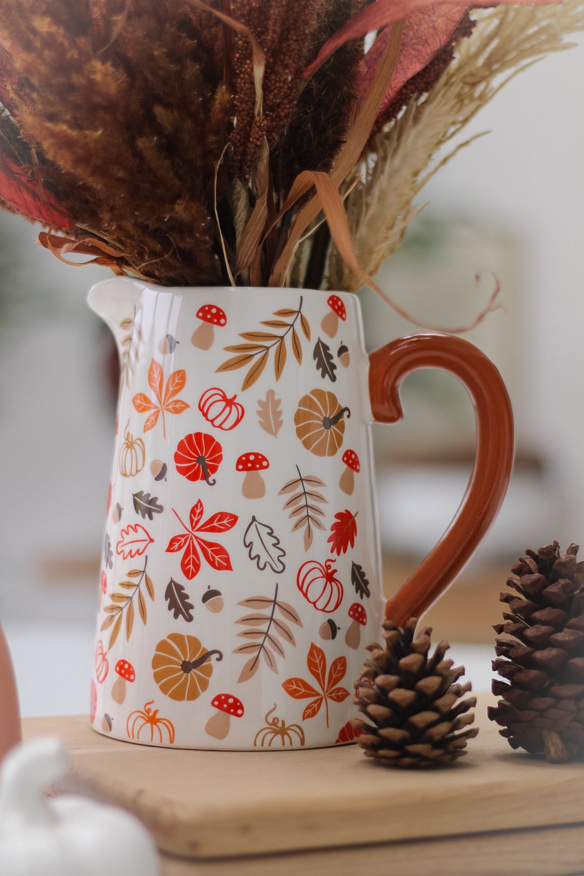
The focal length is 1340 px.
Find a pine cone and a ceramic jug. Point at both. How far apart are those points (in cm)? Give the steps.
Pine cone: pixel (412, 701), depth ~ 55.5 cm
Ceramic jug: pixel (260, 513), depth ~ 59.8 cm
Gap in the image plane ~ 10.0 cm
Depth gap = 59.8 - 55.5 = 4.3 cm
Distance = sqrt(gap in the image plane**2 + depth gap**2) = sqrt(10.0**2 + 4.3**2) = 10.9 cm
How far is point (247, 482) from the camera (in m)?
0.599
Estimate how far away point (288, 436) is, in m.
0.606
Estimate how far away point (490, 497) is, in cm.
63.7
